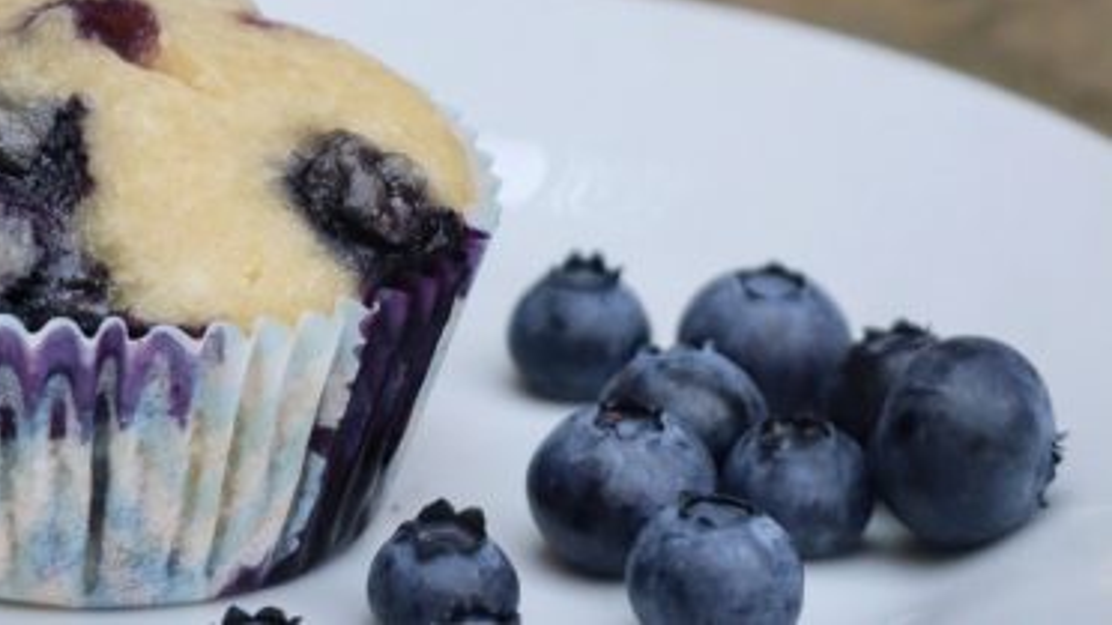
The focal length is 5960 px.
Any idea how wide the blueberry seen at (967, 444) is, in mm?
Approx. 17 mm
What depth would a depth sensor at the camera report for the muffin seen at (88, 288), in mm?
Approx. 487 mm
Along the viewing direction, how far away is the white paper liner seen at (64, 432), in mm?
Approx. 489 mm
